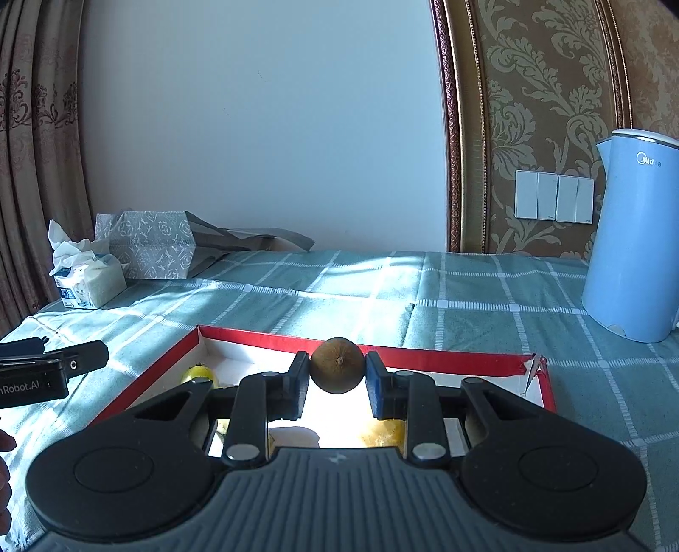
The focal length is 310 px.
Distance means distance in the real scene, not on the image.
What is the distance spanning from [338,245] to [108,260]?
0.487 metres

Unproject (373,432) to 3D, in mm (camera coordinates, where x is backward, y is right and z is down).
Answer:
(-179, 23, 92)

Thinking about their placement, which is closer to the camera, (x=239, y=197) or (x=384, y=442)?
(x=384, y=442)

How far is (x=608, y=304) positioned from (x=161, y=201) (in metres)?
1.052

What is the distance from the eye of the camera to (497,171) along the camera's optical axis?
493 millimetres

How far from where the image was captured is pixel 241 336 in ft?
0.935

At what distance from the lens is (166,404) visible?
7.3 centimetres

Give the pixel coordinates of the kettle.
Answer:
(632, 238)

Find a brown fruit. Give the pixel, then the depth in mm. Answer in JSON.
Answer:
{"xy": [338, 364], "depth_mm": 124}

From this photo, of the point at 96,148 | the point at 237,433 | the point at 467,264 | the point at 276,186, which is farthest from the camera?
the point at 96,148

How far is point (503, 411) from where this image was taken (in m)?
0.072

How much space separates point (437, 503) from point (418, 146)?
62.8 cm

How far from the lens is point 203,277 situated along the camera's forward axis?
19.57 inches

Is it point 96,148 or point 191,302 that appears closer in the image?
point 191,302

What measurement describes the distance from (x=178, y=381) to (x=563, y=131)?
2.264ft

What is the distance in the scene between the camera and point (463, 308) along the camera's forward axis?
1.149 ft

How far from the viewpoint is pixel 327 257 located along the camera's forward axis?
1.758ft

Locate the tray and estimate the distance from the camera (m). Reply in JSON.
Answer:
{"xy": [424, 356], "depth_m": 0.233}

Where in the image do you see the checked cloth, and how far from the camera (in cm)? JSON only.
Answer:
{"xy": [381, 293], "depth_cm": 40.5}

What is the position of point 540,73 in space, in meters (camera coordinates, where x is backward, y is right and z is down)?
(-0.389, 0.368, -0.377)

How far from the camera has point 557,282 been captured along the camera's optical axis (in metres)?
0.374
